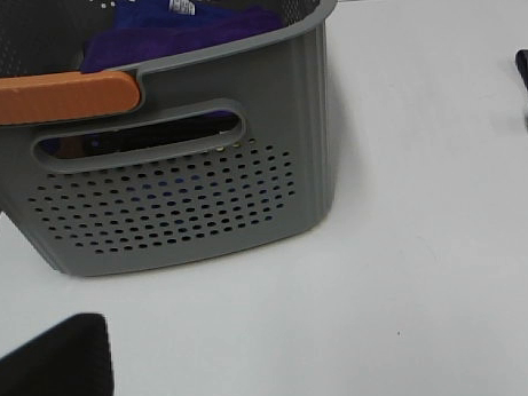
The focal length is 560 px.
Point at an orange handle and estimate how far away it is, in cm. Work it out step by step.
Location: (55, 99)
Edges: (54, 73), (58, 121)
Span in the image = √((58 − 54)² + (121 − 73)²) = 48 px
Physical span ≈ 2.3 cm
Distance = focal length × physical span / span in the image = 560 × 2.3 / 48 = 26.8 cm
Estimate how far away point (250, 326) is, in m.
0.38
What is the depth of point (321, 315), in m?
0.38
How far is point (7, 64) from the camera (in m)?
0.43
